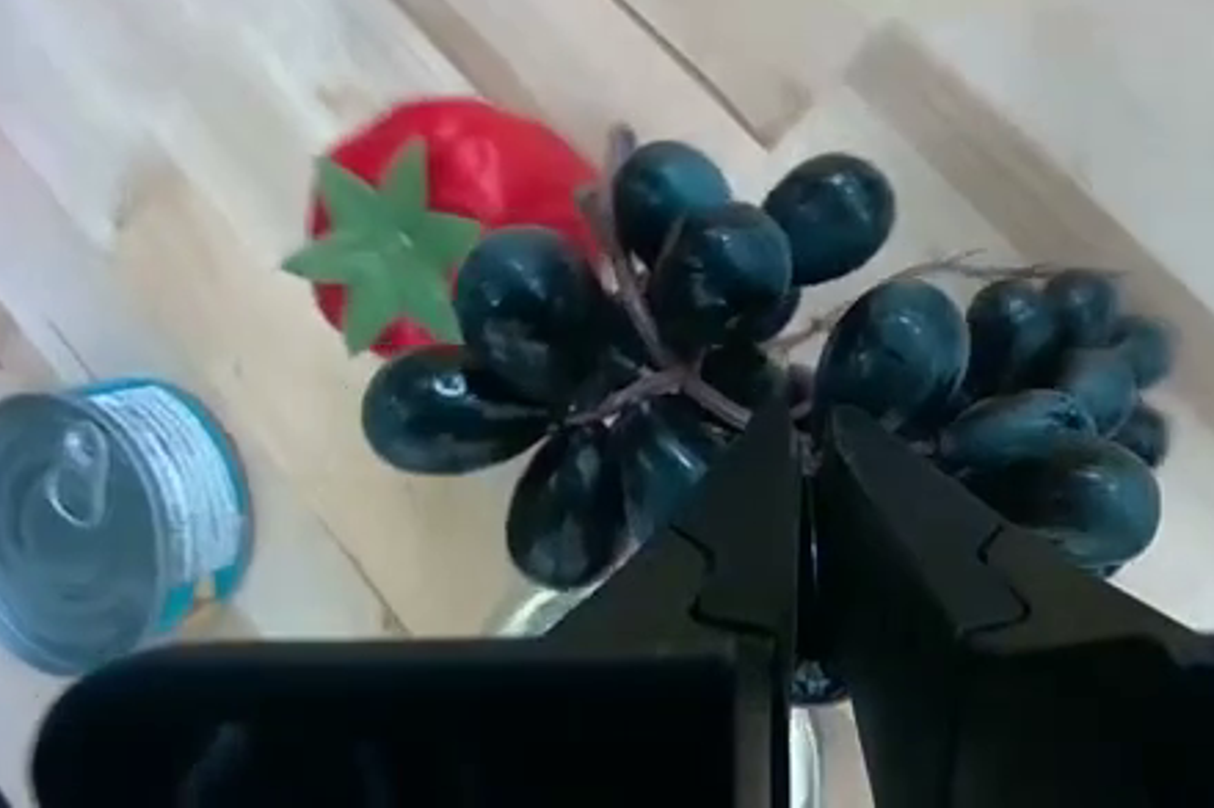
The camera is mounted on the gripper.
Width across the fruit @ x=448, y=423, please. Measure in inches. around 0.6 inches
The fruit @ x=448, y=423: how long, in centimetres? around 2.3 centimetres
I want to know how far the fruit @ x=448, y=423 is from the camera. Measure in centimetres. around 11.3 centimetres
